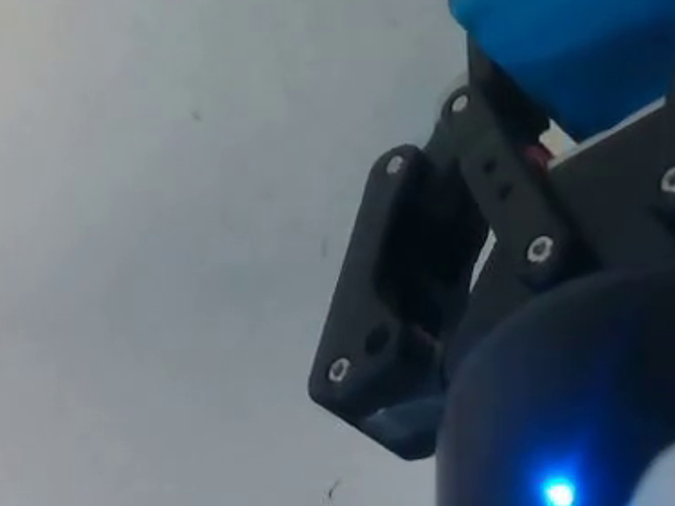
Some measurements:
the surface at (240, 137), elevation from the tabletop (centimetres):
0.0
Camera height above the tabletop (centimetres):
33.8
